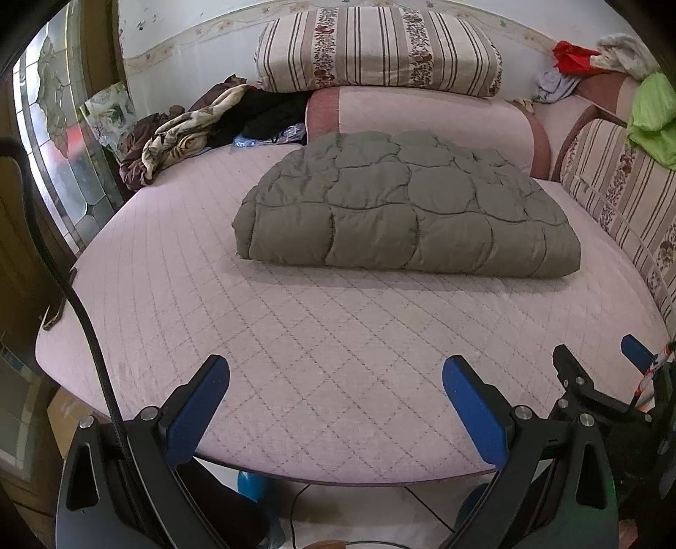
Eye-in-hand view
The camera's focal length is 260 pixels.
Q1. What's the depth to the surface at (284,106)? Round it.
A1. 28 in

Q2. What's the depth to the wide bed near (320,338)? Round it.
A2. 11 in

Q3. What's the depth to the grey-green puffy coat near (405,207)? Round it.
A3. 11 in

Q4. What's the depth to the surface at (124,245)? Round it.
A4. 16 in

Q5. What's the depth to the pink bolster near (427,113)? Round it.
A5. 23 in

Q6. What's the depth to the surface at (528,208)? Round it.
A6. 12 in

